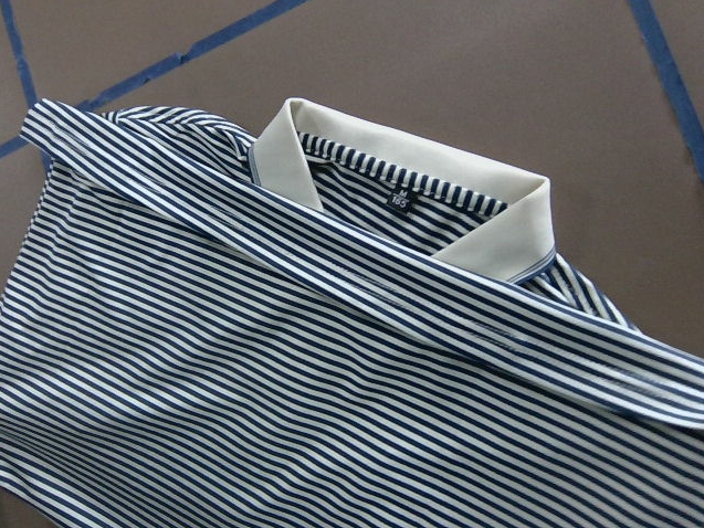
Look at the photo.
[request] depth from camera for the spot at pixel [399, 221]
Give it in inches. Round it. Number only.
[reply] 12
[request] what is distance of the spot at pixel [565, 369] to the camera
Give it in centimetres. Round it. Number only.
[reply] 26
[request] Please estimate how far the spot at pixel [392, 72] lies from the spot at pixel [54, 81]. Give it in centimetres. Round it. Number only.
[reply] 26
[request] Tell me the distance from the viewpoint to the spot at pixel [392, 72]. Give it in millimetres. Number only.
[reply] 310
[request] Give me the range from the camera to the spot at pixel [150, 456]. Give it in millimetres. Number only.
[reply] 325
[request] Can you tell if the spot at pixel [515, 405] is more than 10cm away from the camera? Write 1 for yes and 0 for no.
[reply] 1
